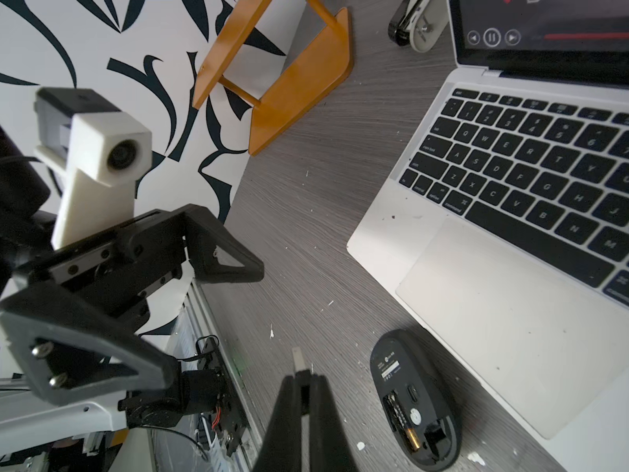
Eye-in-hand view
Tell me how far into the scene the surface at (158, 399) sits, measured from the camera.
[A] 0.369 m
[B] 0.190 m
A

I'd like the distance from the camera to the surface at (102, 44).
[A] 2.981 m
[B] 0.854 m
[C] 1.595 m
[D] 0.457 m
D

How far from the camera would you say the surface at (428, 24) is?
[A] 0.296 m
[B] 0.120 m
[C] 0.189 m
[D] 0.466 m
A

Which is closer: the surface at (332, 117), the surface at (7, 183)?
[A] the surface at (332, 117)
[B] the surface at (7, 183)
B

